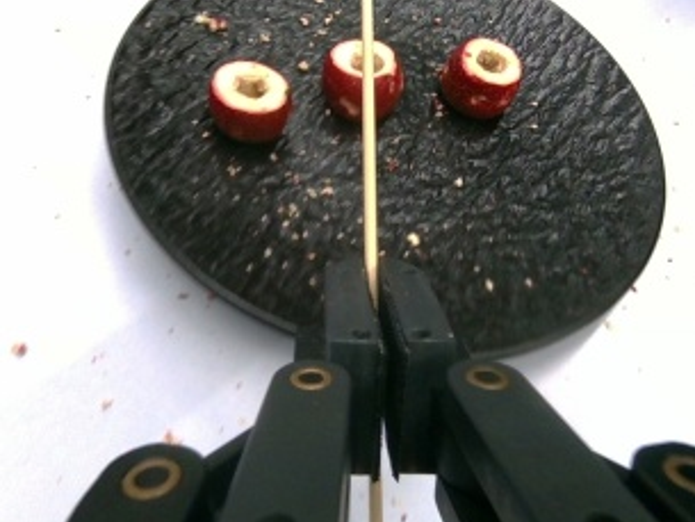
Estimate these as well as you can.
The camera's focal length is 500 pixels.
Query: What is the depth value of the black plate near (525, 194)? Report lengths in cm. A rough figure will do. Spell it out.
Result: nineteen centimetres
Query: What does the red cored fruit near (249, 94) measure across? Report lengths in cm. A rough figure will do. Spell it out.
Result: three centimetres
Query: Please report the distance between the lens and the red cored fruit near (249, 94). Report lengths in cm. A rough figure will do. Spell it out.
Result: eighteen centimetres
